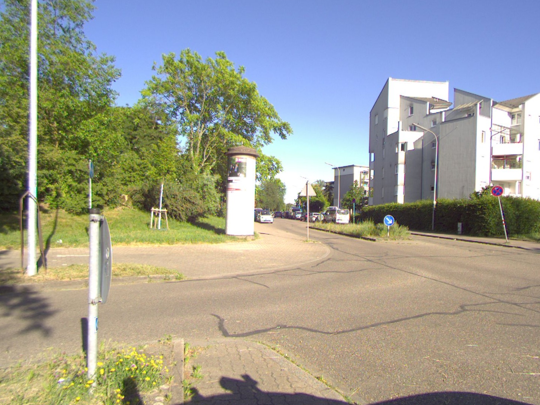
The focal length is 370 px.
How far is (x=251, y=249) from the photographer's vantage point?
13.3 metres

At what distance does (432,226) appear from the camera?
32.1 meters

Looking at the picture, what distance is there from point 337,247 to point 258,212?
101 feet

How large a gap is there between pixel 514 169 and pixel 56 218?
1747 inches

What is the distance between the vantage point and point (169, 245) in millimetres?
13223

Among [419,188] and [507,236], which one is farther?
[419,188]

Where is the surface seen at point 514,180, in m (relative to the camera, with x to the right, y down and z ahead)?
(27.92, -2.43, 42.91)

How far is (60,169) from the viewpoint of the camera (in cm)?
1869

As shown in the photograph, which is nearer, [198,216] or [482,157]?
[198,216]

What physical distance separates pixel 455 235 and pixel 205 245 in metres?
18.4

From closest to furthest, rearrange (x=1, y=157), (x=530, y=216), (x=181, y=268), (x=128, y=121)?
1. (x=181, y=268)
2. (x=1, y=157)
3. (x=530, y=216)
4. (x=128, y=121)

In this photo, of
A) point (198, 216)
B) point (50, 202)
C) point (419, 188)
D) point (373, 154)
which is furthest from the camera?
point (373, 154)

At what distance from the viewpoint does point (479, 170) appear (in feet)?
137

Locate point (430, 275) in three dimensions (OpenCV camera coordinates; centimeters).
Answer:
(399, 174, 923)

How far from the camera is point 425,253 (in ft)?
46.1

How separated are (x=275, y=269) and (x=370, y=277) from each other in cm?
250

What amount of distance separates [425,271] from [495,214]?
65.9ft

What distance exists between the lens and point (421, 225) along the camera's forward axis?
33.9 m

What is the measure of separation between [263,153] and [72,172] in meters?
14.4

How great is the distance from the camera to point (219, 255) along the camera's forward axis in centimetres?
1168

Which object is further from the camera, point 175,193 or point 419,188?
point 419,188

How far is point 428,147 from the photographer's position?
48.6m

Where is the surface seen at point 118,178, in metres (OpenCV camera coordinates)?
(-8.84, -1.33, 21.26)
